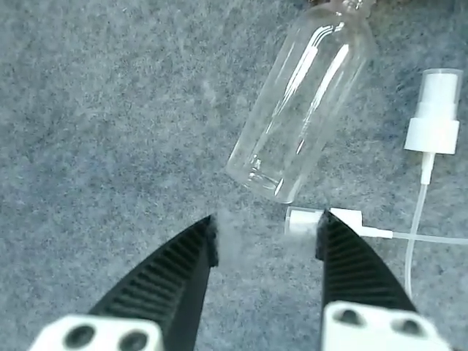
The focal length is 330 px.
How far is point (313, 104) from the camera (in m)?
0.186
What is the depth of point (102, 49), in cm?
20.2
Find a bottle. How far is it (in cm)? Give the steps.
Pixel: (327, 49)
Endpoints: (269, 73), (339, 108)
Apparent span = sqrt((339 - 269)^2 + (108 - 73)^2) = 78 px
Actual span: about 4.4 cm
Distance = focal length * actual span / apparent span = 330 * 4.4 / 78 = 18.6 cm
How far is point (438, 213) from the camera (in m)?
0.186
